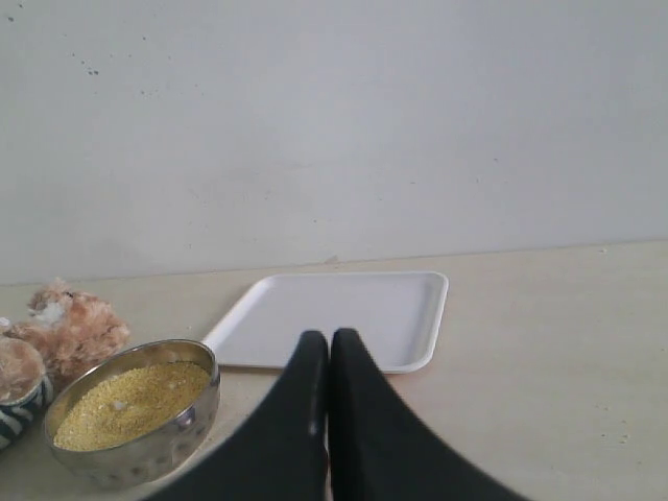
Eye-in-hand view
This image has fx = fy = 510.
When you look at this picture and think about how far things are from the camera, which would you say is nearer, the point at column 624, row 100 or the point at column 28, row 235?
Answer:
point at column 624, row 100
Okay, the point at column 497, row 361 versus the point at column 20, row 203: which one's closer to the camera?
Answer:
point at column 497, row 361
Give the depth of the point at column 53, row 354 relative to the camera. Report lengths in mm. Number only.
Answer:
516
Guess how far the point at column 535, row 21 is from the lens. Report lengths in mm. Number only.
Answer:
544
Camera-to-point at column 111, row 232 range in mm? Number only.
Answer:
791
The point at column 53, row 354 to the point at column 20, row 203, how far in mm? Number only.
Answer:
379
